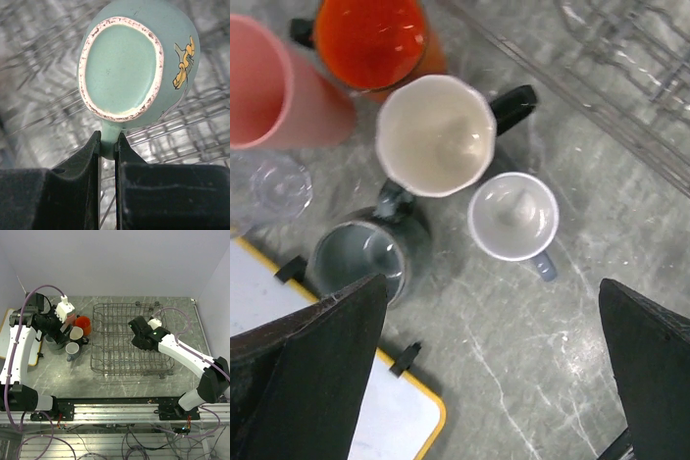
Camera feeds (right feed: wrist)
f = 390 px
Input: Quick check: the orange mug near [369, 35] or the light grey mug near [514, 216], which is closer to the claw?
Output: The light grey mug
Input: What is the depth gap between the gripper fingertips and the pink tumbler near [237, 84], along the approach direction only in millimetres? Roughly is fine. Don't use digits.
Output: One hundred ninety-six millimetres
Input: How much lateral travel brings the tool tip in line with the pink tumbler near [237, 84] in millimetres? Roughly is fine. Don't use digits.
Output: Left by two hundred four millimetres
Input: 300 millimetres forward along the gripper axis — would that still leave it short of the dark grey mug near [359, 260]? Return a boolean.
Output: False
